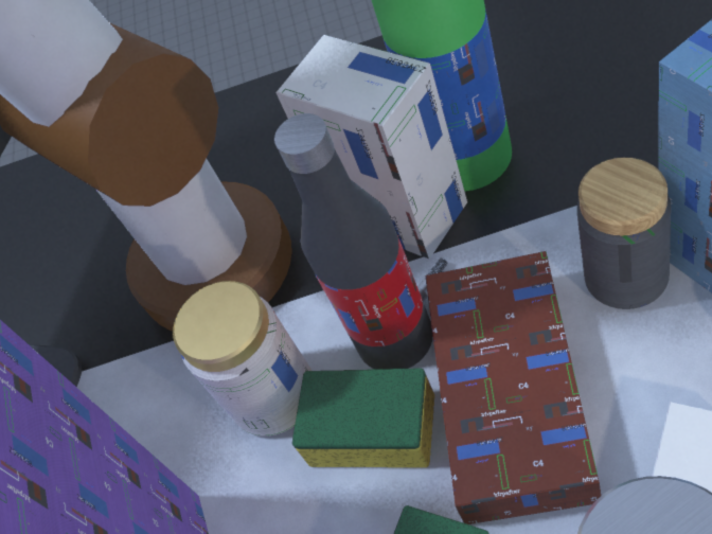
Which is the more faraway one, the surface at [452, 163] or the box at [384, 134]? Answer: the surface at [452, 163]
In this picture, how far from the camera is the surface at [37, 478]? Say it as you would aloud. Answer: forty-two centimetres
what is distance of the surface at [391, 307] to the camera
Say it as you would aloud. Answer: sixty-one centimetres
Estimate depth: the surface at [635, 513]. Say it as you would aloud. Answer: forty-three centimetres
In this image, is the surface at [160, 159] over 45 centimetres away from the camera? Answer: yes
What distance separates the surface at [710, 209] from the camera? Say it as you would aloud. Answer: fifty-seven centimetres
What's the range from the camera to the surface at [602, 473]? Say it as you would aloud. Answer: fifty-nine centimetres
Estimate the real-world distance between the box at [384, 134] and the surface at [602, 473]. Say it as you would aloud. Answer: twenty-six centimetres
